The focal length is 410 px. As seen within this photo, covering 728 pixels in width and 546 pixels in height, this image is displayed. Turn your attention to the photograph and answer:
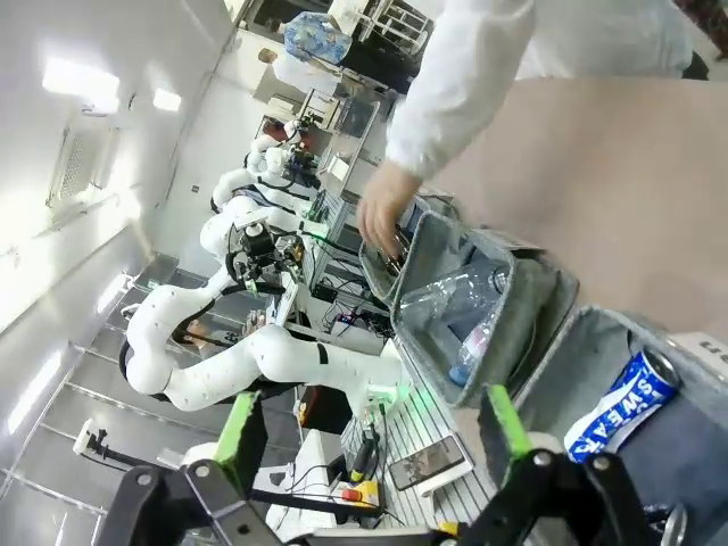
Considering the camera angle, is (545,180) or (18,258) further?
(18,258)

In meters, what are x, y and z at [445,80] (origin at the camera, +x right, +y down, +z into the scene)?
(0.105, -0.261, 0.480)

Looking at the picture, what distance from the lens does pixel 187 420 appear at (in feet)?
11.859

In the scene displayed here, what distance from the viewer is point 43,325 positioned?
2789 millimetres

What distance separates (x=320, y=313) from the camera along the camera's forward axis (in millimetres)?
2748

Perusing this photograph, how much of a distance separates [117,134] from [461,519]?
3.786 meters

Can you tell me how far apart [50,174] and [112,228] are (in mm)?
1550

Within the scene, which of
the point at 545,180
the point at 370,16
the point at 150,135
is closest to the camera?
the point at 545,180

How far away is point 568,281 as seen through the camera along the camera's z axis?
484 millimetres

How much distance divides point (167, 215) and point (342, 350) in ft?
17.669

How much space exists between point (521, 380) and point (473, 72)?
0.409m

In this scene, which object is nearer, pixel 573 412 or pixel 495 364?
pixel 573 412

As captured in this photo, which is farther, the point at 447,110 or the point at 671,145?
the point at 447,110

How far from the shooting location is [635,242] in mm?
408

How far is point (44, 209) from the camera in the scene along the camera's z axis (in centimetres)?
228.0

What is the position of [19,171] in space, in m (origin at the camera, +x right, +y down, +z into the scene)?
(-2.155, -0.695, 1.838)

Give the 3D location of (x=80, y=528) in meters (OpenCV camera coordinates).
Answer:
(-2.255, 1.952, 2.248)

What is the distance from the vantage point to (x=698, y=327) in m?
0.304

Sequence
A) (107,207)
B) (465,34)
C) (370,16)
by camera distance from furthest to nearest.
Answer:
(370,16)
(107,207)
(465,34)

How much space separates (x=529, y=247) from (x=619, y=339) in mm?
208

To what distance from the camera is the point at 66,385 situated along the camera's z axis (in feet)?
10.297

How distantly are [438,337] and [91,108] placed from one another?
3093mm

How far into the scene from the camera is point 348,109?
90.72 inches
